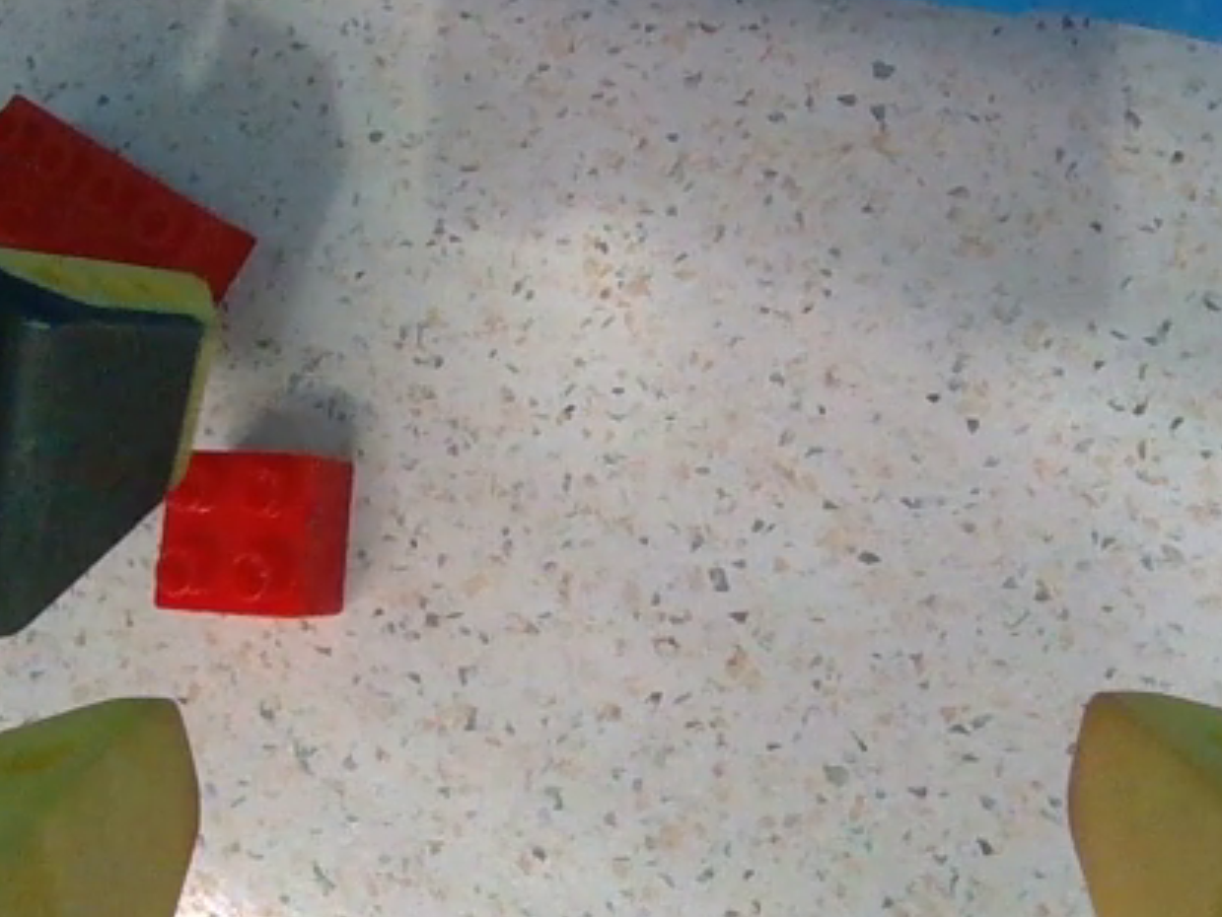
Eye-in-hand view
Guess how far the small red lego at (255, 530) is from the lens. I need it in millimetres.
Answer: 225
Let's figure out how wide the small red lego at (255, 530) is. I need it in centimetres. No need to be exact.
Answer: 4
